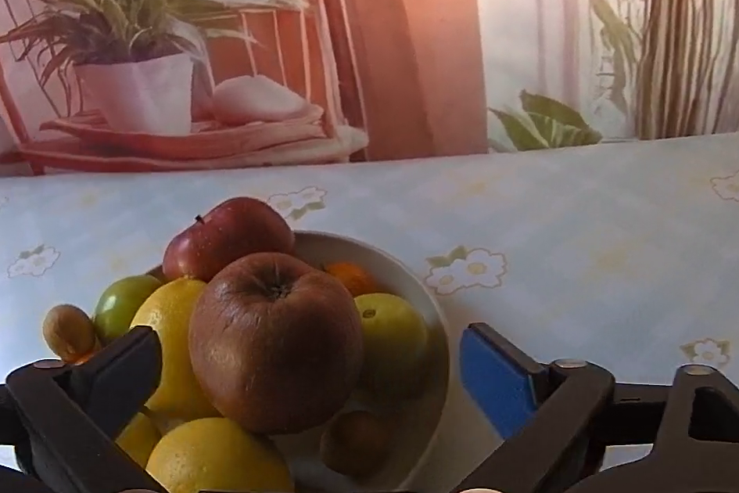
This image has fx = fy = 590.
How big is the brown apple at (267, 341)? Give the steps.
True size ≈ 6.3 cm
Endpoints: (195, 306), (355, 385)
Apparent size = √((355 − 195)² + (385 − 306)²) = 178 px
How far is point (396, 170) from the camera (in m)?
0.41
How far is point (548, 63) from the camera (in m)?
0.46
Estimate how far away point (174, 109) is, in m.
0.55
